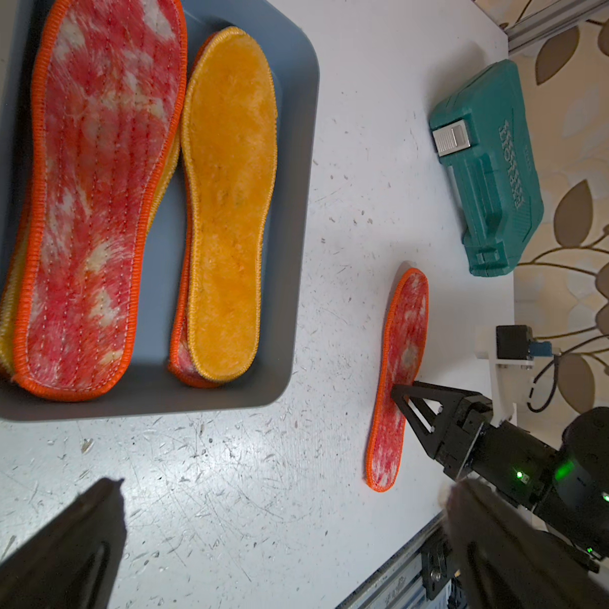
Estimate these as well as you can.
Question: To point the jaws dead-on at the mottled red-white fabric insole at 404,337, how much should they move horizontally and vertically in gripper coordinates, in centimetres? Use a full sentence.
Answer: The sideways and vertical offset from the gripper's axis to the mottled red-white fabric insole at 404,337 is 14 centimeters right and 13 centimeters down.

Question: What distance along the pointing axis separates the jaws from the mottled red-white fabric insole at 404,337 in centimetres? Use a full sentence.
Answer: The axial distance from the jaws to the mottled red-white fabric insole at 404,337 is 28 centimeters.

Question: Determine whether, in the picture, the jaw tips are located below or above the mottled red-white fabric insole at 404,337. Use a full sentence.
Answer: In the picture, the jaw tips are below the mottled red-white fabric insole at 404,337.

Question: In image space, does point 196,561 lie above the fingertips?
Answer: No.

